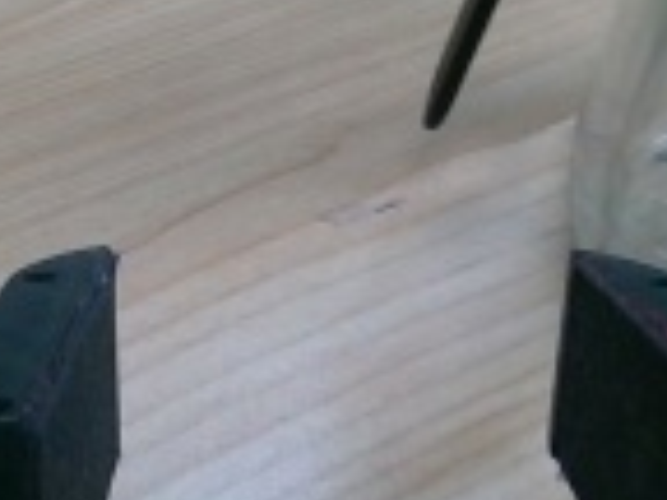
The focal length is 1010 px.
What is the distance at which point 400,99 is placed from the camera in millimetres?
237

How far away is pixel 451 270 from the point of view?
197mm

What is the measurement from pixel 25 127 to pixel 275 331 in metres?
0.076

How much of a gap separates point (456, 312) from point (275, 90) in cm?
7.5

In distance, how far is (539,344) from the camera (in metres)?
0.186

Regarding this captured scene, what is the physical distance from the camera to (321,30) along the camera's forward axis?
0.838ft

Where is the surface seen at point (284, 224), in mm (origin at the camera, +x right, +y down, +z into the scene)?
(-10, -5, 201)

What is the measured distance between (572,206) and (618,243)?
0.097ft

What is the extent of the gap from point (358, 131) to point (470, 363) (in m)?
0.068

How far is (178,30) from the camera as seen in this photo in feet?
0.812

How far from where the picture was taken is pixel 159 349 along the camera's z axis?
6.79 inches

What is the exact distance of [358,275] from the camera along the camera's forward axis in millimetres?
193

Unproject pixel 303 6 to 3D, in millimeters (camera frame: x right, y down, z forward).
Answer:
(-8, -63, 262)

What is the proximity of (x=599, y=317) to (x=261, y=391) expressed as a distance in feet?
0.269

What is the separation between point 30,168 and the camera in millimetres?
202

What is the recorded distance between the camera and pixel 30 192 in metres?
0.198

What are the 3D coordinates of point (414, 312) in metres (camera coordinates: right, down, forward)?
(0.014, 0.012, 0.188)
